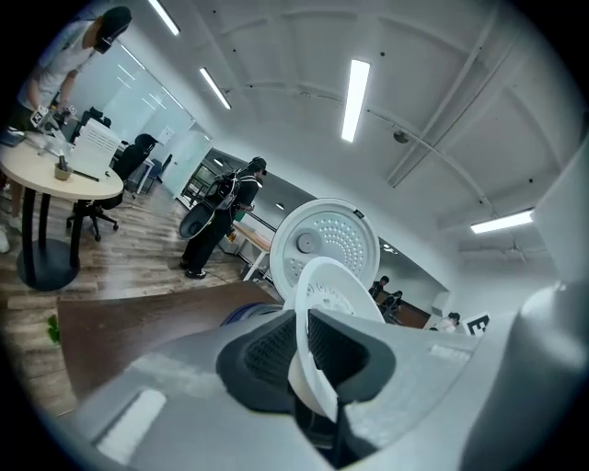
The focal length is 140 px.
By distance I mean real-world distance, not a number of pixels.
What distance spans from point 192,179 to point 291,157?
356.5cm

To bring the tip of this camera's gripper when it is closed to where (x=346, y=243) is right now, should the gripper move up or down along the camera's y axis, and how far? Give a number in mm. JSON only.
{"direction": "up", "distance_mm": 47}

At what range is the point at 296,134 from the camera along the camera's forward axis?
9.545ft

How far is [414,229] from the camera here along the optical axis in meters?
2.504

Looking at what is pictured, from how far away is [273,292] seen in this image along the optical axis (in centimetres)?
250.4

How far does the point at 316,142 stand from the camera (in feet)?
9.282

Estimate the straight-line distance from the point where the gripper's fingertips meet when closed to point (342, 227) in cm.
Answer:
23.7

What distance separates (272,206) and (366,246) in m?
3.689

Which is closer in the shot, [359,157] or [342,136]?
[342,136]

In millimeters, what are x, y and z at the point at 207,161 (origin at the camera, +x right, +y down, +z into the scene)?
(-3157, -2732, 3888)

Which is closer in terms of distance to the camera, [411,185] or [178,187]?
[411,185]

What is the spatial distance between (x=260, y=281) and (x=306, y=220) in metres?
2.552

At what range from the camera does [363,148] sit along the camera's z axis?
2.432 m

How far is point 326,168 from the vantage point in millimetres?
2876

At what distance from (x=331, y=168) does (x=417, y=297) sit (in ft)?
13.101

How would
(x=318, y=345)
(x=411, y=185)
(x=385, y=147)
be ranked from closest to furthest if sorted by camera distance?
(x=318, y=345) → (x=385, y=147) → (x=411, y=185)

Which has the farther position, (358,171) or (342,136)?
(358,171)

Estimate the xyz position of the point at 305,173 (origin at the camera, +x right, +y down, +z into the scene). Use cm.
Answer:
(13.0, -153.9, 298.4)

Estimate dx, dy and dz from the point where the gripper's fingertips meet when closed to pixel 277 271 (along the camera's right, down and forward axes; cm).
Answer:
(-4.9, 0.6, 14.7)

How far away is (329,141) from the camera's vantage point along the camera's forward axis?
273.6 centimetres

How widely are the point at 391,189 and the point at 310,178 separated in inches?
71.42

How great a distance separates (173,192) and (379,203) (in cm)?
599.4

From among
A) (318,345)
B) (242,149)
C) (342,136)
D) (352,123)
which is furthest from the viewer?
(242,149)

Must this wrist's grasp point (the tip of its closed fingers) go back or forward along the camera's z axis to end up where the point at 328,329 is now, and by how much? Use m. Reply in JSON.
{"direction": "back", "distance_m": 0.034}

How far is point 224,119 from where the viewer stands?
3.168 m

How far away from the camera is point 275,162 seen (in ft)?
10.209

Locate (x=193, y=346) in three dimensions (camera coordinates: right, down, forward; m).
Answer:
(-0.051, 0.052, 0.048)
